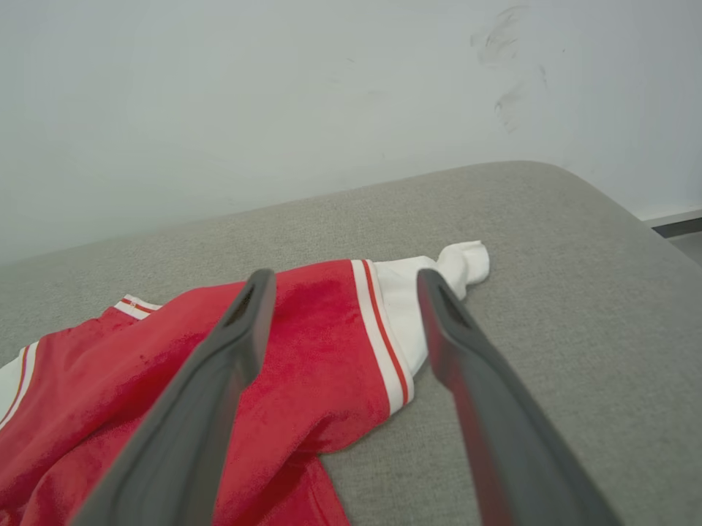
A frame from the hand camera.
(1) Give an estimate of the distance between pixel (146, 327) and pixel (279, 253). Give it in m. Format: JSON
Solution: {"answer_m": 0.147}
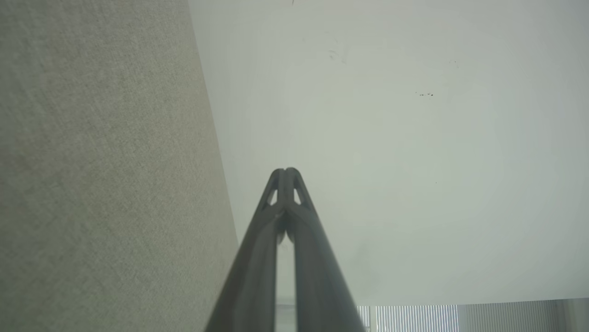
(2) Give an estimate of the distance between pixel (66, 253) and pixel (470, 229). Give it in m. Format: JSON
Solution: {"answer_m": 1.106}
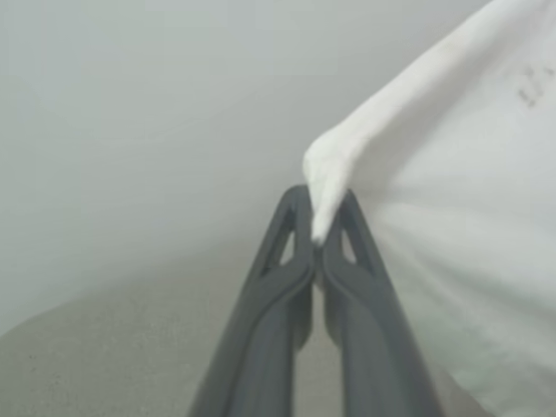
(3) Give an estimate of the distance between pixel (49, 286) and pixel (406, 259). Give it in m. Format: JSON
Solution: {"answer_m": 0.695}
